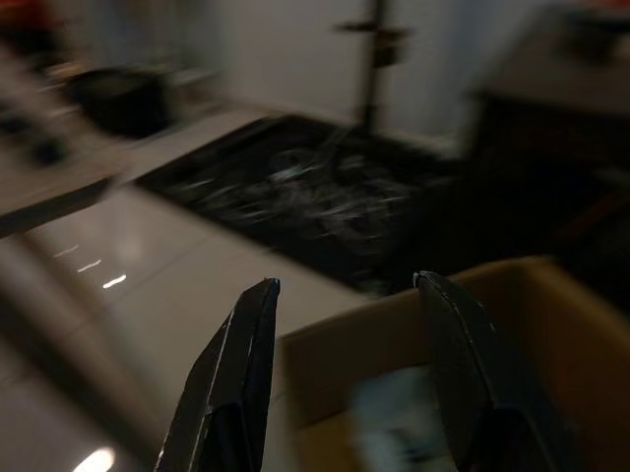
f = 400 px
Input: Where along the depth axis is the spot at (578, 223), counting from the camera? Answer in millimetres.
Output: about 879 mm
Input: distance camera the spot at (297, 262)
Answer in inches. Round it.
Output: about 38 in
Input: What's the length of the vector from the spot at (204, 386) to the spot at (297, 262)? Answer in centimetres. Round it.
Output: about 90 cm
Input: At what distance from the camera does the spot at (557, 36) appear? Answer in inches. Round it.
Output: about 36 in
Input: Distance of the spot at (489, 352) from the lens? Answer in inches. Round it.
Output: about 3 in
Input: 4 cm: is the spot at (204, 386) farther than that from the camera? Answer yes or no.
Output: yes
